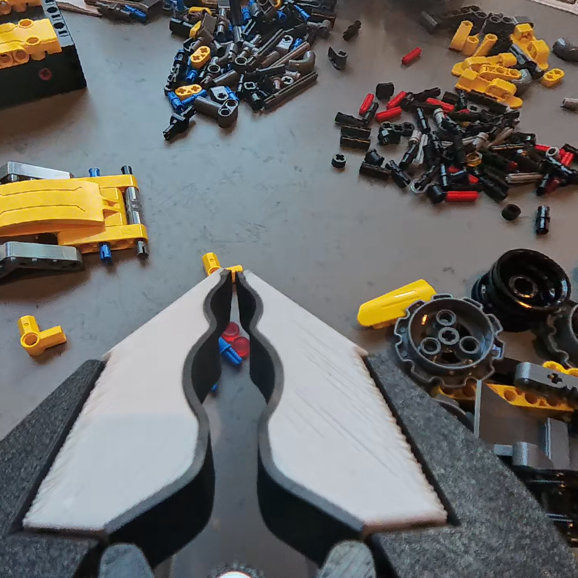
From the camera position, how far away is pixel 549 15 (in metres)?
0.346

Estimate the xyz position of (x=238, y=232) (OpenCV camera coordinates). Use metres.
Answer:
(-0.026, -0.026, 0.213)

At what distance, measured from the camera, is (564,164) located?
252mm

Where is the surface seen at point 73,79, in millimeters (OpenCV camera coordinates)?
(-124, -118, 245)

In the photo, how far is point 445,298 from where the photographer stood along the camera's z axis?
184mm

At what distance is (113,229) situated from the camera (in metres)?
0.193

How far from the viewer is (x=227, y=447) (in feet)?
0.521

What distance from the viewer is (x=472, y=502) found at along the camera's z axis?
0.069 metres

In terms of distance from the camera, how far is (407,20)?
32.5 cm

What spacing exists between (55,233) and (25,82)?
107mm

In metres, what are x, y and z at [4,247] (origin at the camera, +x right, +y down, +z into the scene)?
(-0.118, -0.016, 0.169)

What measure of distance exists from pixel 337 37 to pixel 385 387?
283 mm

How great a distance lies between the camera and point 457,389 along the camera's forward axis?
0.174m

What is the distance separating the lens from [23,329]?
164 millimetres
